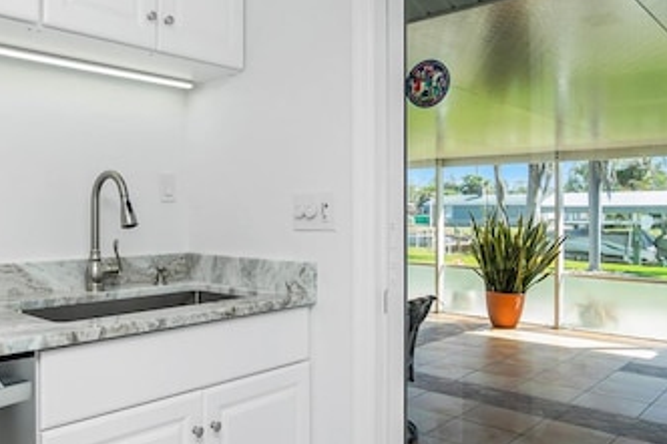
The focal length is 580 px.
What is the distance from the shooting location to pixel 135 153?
2.26 m

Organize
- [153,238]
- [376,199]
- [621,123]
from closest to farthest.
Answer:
[621,123], [376,199], [153,238]

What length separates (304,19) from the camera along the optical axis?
2.05 m

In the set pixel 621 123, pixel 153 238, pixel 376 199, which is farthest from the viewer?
pixel 153 238

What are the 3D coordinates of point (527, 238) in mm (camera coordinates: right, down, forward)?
(535, 44, 1783)

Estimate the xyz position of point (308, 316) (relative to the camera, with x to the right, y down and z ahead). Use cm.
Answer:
(-10, 33, 204)

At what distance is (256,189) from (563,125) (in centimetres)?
105

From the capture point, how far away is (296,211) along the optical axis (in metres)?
2.08

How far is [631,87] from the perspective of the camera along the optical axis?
155cm

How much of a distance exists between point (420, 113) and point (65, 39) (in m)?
1.15

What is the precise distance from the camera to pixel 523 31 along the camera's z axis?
1741mm

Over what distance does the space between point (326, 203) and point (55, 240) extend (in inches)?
38.5

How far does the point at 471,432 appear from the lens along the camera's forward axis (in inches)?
76.6

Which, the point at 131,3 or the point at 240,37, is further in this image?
the point at 240,37

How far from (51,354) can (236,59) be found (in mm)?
1316

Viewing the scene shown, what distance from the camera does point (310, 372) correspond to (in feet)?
6.71

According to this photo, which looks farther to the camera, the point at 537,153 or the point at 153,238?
the point at 153,238

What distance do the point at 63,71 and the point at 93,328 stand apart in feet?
3.70

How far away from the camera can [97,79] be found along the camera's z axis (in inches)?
83.3

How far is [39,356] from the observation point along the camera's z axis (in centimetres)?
126

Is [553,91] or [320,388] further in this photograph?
[320,388]

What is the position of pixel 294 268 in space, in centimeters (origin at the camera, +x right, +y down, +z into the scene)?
(-15, 16, 207)

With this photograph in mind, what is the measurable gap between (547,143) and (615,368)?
24.3 inches
